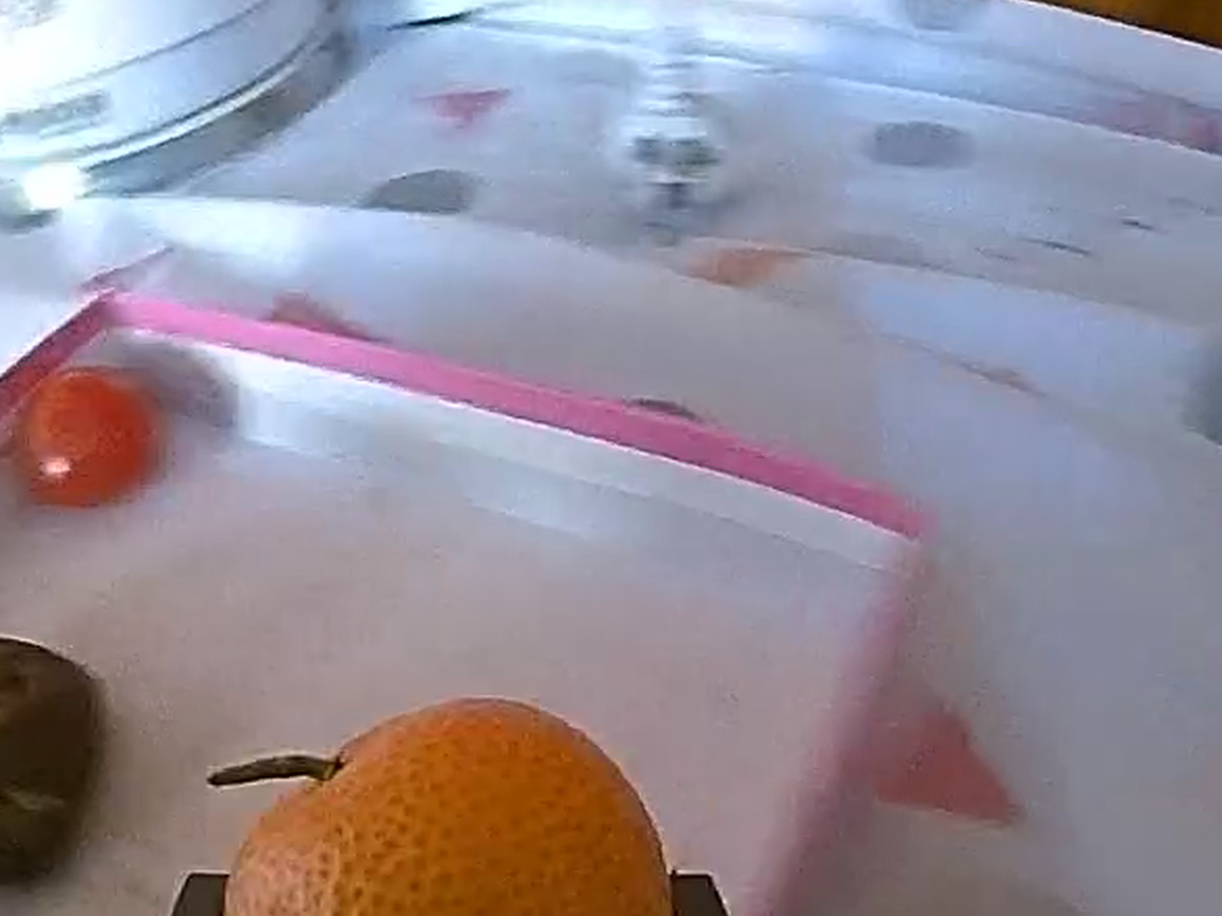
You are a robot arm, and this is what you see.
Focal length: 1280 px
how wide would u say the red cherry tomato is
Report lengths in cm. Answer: To grasp the red cherry tomato, the gripper must open about 3.0 centimetres.
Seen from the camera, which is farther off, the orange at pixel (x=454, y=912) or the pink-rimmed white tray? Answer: Of the orange at pixel (x=454, y=912) and the pink-rimmed white tray, the one with the larger depth is the pink-rimmed white tray.
